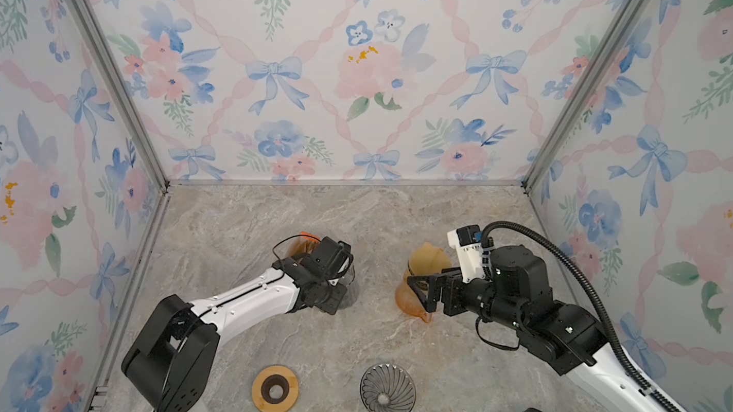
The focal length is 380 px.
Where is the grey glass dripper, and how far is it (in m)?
(387, 390), 0.816 m
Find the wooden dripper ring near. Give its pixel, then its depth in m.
(275, 389), 0.838 m
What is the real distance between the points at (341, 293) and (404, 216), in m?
0.45
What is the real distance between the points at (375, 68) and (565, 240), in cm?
73.2
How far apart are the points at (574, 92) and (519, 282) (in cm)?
77.3
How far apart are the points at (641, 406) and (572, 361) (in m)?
0.08
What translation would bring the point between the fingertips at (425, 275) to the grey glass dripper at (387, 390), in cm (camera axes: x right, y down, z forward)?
-5.8, 25.6, 8.2
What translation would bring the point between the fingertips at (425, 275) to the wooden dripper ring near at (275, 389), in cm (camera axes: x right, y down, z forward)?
-30.0, 26.2, 10.5
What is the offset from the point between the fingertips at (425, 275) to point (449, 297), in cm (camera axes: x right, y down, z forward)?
1.1, 2.1, -10.8
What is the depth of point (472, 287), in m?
0.62
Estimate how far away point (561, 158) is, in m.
1.14
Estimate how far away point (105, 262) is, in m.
0.97
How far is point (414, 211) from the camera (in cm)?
118.1
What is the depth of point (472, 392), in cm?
84.0
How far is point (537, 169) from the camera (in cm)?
122.2
